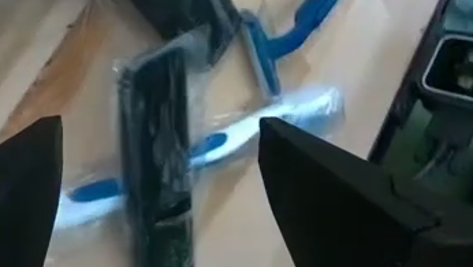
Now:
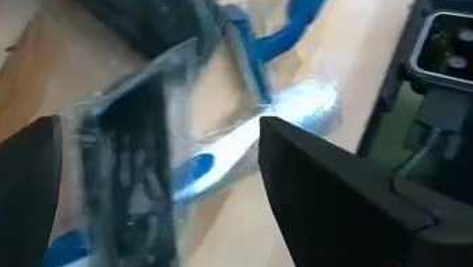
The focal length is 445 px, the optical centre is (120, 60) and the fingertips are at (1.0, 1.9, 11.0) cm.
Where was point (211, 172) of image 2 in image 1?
[225, 145]
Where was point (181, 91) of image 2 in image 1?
[200, 75]
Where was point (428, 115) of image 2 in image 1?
[436, 130]
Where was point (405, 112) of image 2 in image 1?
[416, 127]
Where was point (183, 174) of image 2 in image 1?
[200, 145]
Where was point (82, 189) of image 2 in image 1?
[119, 129]
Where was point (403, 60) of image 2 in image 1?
[414, 79]
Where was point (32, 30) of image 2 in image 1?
[87, 13]
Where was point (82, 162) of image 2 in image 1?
[120, 107]
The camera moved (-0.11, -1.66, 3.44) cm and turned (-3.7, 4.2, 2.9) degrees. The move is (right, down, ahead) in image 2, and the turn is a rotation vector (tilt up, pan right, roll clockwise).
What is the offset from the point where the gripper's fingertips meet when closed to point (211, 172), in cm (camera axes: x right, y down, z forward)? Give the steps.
Match in image 1: (225, 145)
Lens distortion: small
Corrected for the turn = (225, 145) rotated by (3.7, -4.2, -2.9) degrees = (194, 110)
Parallax in y = 110 - 172 = -62 px
Pixels from centre = 110 - 60 = 50 px
Depth = (focal length * move down - pixels from centre * move ahead) / parallax = (445 * (-1.66) - 50 * 3.44) / (-62) = (-738.7 - 172) / (-62) = -910.7 / (-62) = 14.7 cm
Right of the camera = (x - centre x) * depth / focal length = (211 - 120) * 14.7 / 445 = 3.0 cm
Down from the camera = (y - centre y) * depth / focal length = (172 - 60) * 14.7 / 445 = 3.7 cm
From the fingertips = (right, down, depth) - fingertips = (3.0, 3.7, 14.7) - (1.0, 1.9, 11.0) = (2.0, 1.8, 3.7) cm
Between the fingers? no
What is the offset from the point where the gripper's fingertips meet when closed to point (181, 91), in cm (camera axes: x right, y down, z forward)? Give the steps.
Match in image 1: (200, 75)
Lens distortion: small
Corrected for the turn = (200, 75) rotated by (3.7, -4.2, -2.9) degrees = (167, 43)
Parallax in y = 43 - 91 = -48 px
Pixels from centre = 43 - 60 = -17 px
Depth = (focal length * move down - pixels from centre * move ahead) / parallax = (445 * (-1.66) - (-17) * 3.44) / (-48) = (-738.7 - (-58.48)) / (-48) = -680.22 / (-48) = 14.2 cm
Right of the camera = (x - centre x) * depth / focal length = (181 - 120) * 14.2 / 445 = 1.9 cm
Down from the camera = (y - centre y) * depth / focal length = (91 - 60) * 14.2 / 445 = 1.0 cm
From the fingertips = (right, down, depth) - fingertips = (1.9, 1.0, 14.2) - (1.0, 1.9, 11.0) = (0.9, -0.9, 3.2) cm
Between the fingers? no
